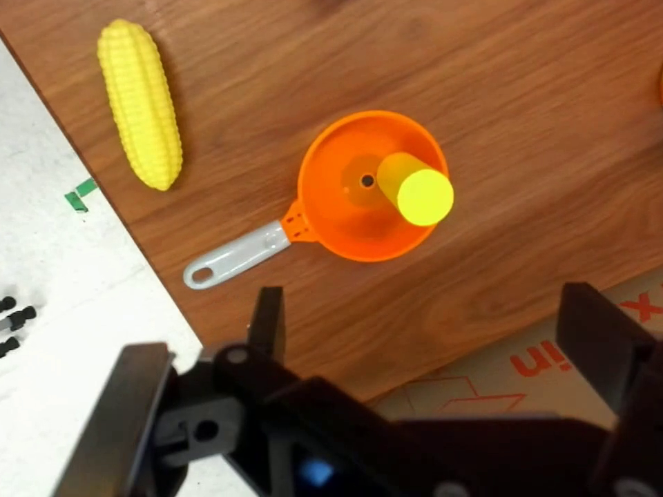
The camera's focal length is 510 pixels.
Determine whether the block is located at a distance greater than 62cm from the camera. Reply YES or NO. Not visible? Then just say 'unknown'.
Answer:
NO
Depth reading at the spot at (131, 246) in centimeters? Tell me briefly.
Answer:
About 103.6cm from the camera.
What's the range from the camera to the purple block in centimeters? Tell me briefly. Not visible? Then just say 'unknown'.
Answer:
unknown
